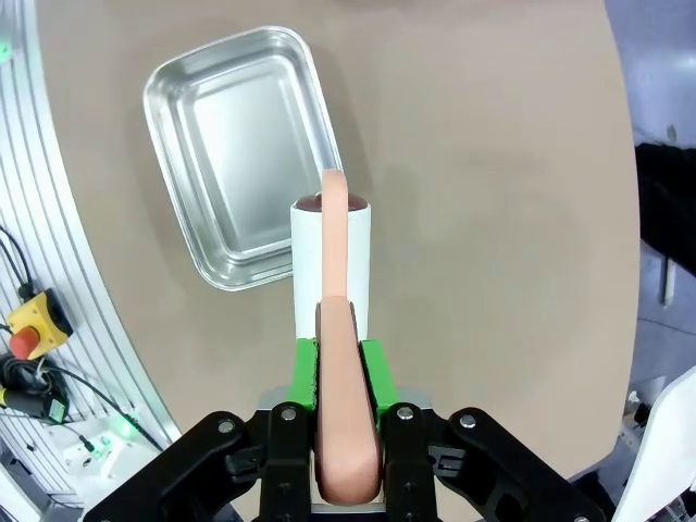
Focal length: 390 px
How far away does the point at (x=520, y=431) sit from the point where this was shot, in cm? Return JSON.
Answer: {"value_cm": 46.4}
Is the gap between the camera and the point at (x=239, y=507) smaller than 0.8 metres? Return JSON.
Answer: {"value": true}
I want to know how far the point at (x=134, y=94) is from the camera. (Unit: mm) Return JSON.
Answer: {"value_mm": 291}
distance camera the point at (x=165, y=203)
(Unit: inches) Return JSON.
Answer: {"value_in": 12.8}
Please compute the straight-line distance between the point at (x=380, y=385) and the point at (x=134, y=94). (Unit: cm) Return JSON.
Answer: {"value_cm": 32.4}
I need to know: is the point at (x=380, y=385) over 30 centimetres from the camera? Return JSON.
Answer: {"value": false}
